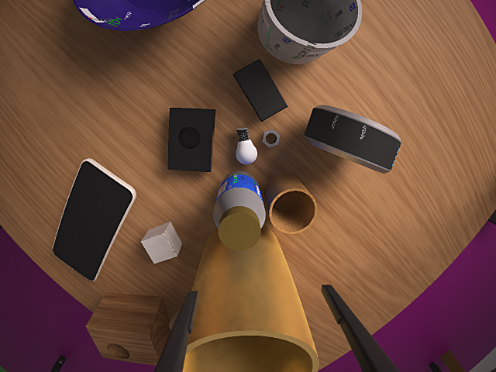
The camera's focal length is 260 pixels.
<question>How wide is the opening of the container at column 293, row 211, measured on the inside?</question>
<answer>1.5 inches</answer>
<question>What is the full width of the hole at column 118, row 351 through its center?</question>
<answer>1.2 inches</answer>
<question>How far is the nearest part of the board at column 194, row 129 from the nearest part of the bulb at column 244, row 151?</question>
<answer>0.8 inches</answer>
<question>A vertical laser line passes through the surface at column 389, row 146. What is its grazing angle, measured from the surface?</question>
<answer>69°</answer>
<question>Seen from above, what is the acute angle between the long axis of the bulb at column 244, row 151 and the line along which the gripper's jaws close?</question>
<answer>81°</answer>
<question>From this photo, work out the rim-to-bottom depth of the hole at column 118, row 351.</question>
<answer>0.7 inches</answer>
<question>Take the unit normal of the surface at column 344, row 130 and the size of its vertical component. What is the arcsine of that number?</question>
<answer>55°</answer>
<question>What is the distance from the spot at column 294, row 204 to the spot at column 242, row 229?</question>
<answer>4.3 inches</answer>
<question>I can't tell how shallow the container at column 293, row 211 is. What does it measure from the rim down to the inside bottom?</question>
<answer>1.9 inches</answer>
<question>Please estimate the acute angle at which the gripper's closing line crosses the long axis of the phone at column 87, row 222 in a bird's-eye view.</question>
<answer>54°</answer>
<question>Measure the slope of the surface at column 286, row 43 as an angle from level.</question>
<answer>90°</answer>
